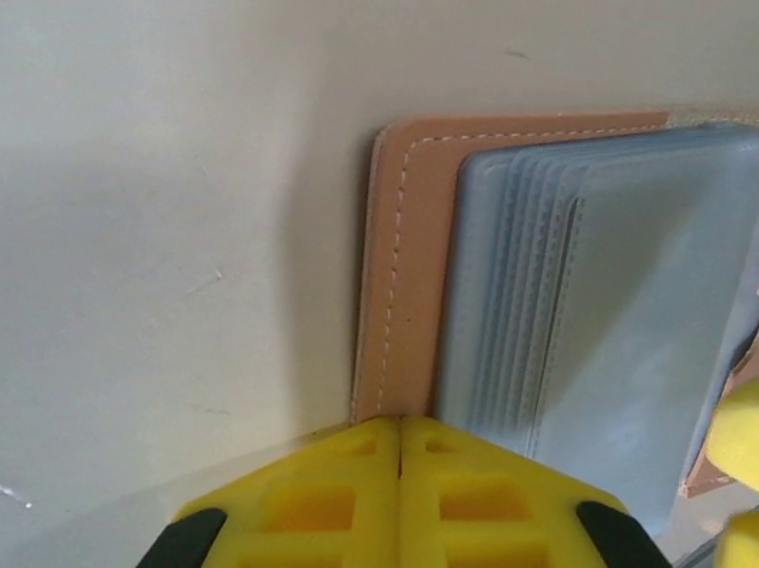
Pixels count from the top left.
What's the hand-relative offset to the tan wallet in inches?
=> right by 0.1, up by 2.0 and forward by 0.0
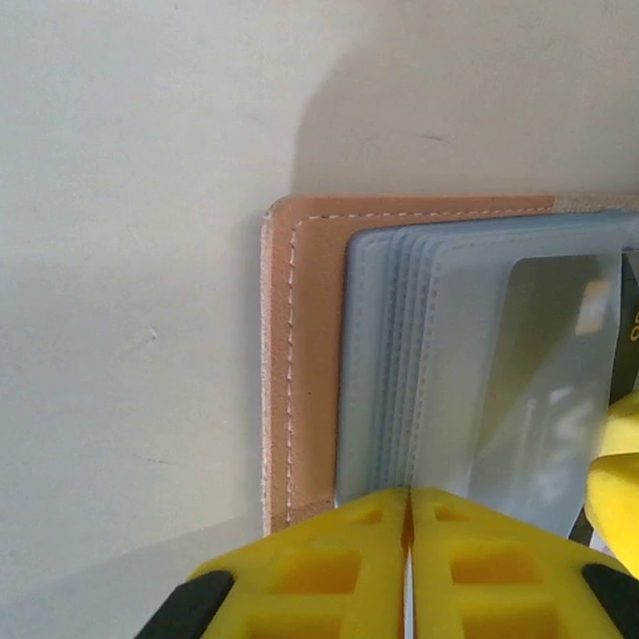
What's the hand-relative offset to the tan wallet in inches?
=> left by 0.6, up by 2.0 and forward by 0.1
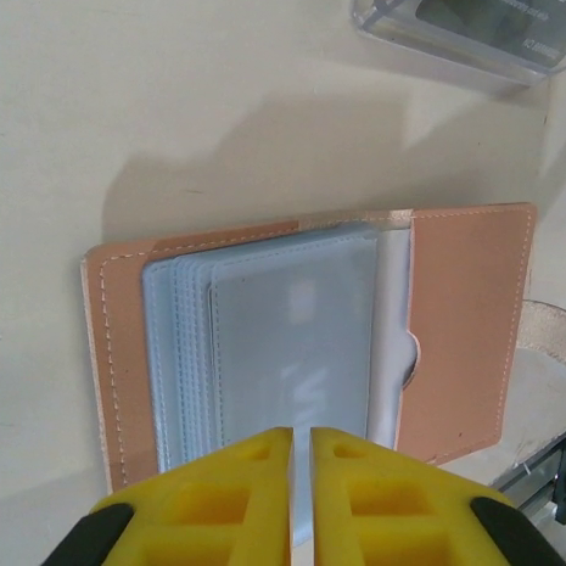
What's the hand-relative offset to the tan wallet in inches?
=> right by 2.4, up by 0.3 and forward by 3.4
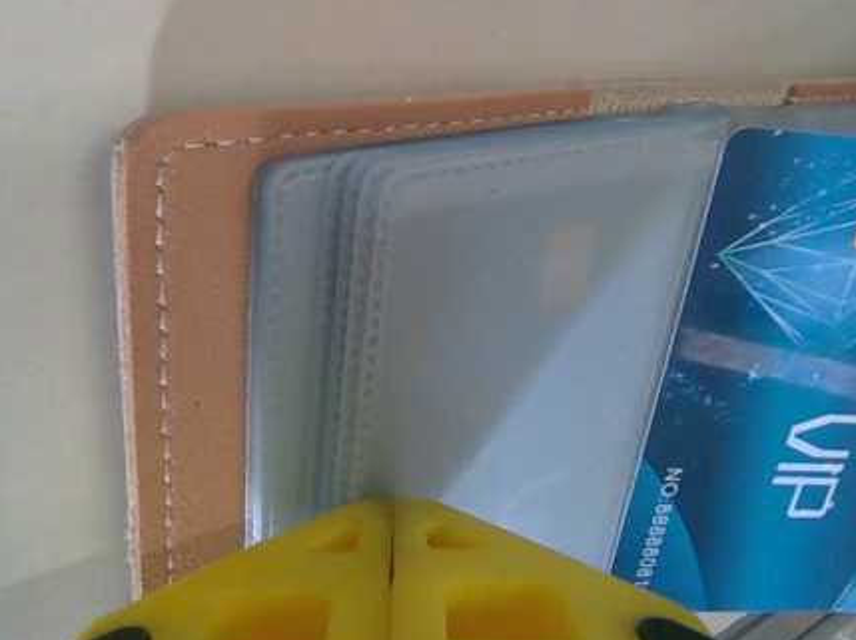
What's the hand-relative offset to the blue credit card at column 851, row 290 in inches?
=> right by 2.6, up by 0.7 and forward by 1.2
